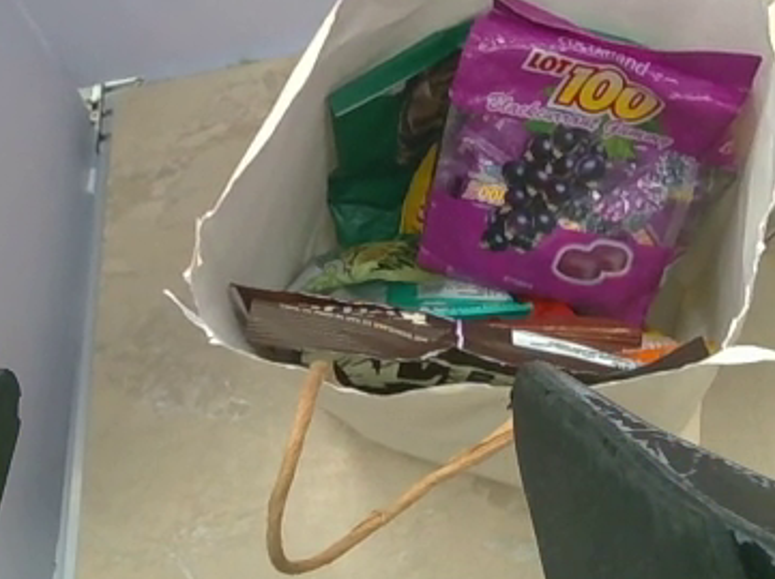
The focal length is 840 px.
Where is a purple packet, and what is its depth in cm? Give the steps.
Location: (587, 146)
Endpoints: (445, 132), (715, 194)
Apparent size = sqrt((715 - 445)^2 + (194 - 132)^2) = 277 px
Actual size ≈ 14.2 cm
Distance from the camera = focal length * actual size / apparent size = 840 * 14.2 / 277 = 43.1 cm
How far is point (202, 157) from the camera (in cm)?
71.7
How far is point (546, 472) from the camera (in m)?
0.13
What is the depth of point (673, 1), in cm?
40.2
